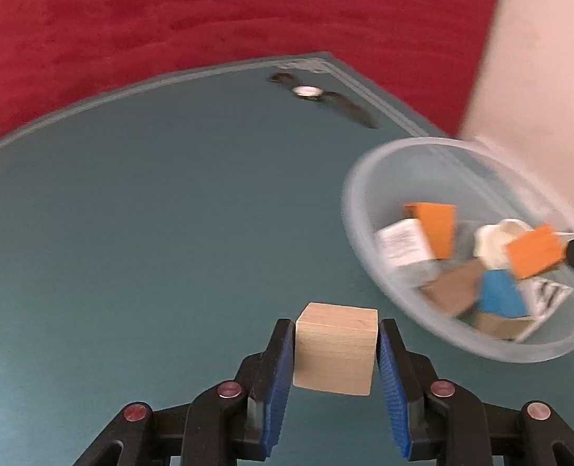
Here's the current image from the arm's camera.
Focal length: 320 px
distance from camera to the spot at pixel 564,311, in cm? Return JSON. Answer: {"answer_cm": 17.1}
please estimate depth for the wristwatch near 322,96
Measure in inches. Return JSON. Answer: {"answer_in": 15.1}
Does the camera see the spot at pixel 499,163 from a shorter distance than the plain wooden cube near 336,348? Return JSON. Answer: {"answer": false}
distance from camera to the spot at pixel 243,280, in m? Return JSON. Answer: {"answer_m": 0.202}
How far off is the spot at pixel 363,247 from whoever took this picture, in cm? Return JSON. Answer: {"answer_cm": 18.4}
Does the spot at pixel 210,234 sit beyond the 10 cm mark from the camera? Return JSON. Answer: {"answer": true}
